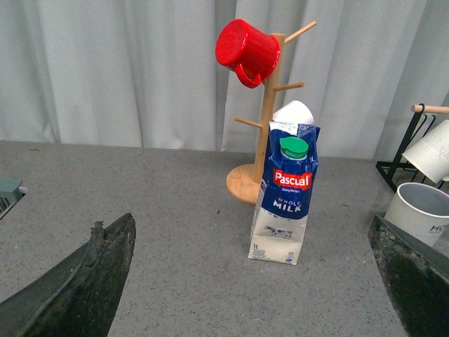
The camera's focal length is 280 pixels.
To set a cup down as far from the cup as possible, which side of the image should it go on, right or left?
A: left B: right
A
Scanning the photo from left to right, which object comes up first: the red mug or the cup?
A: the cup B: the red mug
B
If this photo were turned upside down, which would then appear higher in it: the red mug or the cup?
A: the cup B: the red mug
A
